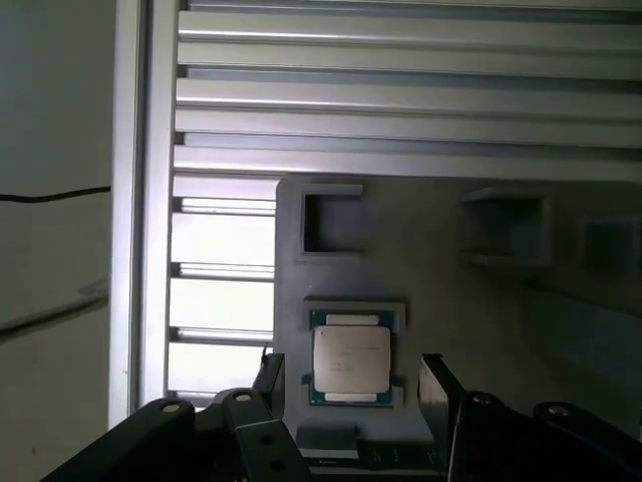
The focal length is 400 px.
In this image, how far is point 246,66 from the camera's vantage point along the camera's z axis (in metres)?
0.236

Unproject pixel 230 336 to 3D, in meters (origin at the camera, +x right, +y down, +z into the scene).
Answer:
(-0.056, 0.056, 0.243)

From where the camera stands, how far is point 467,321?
0.233 m

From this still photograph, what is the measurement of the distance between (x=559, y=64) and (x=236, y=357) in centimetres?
26.1

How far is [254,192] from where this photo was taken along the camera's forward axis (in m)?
0.239

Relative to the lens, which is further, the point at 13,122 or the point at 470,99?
the point at 13,122

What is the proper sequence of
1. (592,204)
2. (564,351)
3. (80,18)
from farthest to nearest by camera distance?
(80,18) → (592,204) → (564,351)

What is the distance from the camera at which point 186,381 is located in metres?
0.243

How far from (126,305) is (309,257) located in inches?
4.92

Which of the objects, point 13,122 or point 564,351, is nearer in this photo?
point 564,351

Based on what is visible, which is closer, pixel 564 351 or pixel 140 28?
pixel 564 351

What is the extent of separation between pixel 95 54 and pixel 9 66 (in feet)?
0.788

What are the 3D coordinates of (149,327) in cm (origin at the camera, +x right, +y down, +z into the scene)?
(-10.6, 5.0, 24.2)

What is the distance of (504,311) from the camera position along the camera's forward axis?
232 millimetres

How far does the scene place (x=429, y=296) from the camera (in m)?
0.232

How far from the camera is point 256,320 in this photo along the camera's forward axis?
0.791 ft

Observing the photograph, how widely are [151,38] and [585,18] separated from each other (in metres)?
0.258

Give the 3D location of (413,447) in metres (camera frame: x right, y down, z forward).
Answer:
(0.055, 0.120, 0.235)

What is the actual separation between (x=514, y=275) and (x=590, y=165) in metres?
0.081

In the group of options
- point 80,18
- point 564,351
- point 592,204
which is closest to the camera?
point 564,351

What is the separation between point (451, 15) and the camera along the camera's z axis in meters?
0.233

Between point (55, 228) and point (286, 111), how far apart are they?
1096 mm

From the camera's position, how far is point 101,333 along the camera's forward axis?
106.5 cm
